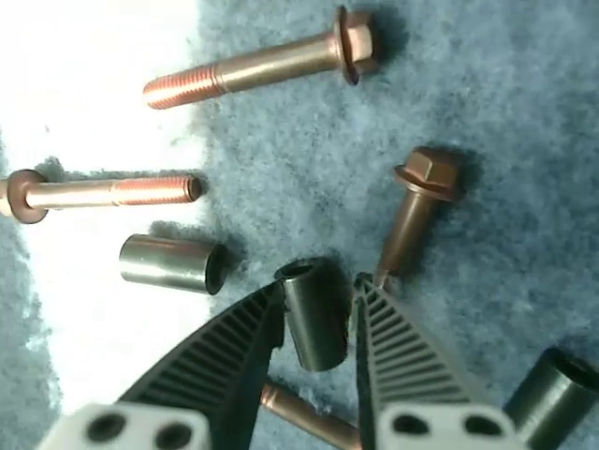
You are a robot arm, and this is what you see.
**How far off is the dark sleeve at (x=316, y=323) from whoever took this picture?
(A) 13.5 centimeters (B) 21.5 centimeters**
(A) 13.5 centimeters

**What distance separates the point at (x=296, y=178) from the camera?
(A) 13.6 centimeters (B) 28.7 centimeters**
(A) 13.6 centimeters

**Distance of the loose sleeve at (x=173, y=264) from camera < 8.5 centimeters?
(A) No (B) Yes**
(A) No

